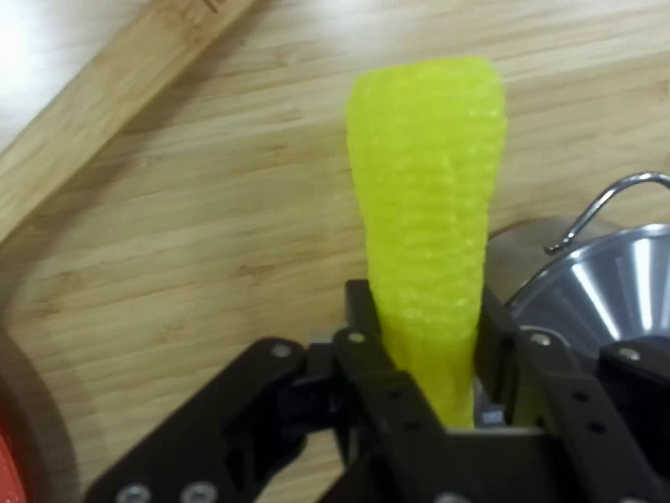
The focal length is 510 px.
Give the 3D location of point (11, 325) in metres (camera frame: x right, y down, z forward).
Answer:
(-0.126, 0.029, 0.197)

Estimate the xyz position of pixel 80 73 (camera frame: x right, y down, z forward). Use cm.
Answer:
(-8.4, -5.8, 16.8)

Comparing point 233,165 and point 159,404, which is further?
point 159,404

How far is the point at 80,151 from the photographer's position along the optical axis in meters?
0.171

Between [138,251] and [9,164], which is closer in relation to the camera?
[9,164]

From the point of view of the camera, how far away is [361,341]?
12.6 centimetres

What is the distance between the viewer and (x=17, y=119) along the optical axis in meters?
0.178

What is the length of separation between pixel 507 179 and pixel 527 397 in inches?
4.66

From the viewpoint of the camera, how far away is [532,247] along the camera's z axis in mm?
201

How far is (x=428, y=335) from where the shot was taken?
14.0cm

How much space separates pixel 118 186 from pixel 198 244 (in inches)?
1.40

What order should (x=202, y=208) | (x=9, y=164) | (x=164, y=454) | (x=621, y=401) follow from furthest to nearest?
(x=202, y=208) > (x=9, y=164) > (x=621, y=401) > (x=164, y=454)

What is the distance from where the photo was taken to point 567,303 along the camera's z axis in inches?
6.12

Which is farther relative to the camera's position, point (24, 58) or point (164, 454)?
point (24, 58)

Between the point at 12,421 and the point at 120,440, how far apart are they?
0.043 metres

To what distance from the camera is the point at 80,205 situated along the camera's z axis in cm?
18.9

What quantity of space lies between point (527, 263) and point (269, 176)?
0.340ft

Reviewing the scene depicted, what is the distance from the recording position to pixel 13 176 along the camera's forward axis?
0.168m

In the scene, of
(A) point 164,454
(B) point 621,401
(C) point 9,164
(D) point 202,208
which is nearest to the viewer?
(A) point 164,454

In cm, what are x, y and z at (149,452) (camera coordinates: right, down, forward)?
(-3.2, 3.4, 8.7)

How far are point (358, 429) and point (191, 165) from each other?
12.6cm

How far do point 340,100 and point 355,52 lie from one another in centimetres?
1.8

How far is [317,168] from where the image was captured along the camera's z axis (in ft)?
0.651
